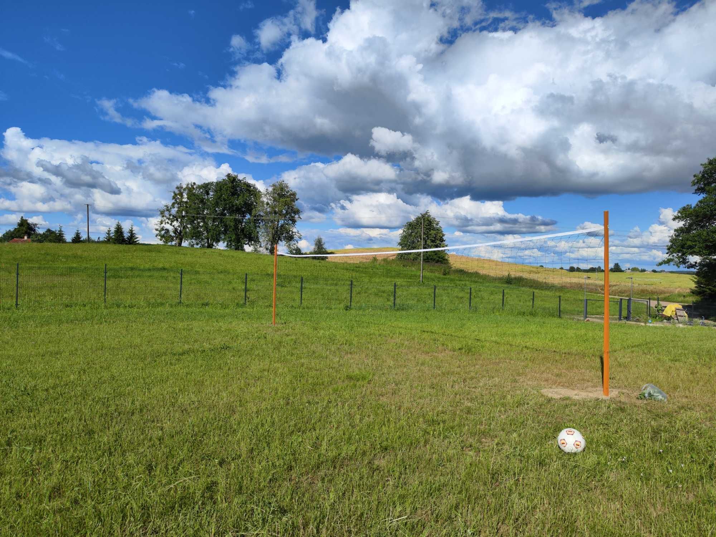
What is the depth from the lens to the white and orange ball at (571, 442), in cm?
411.3
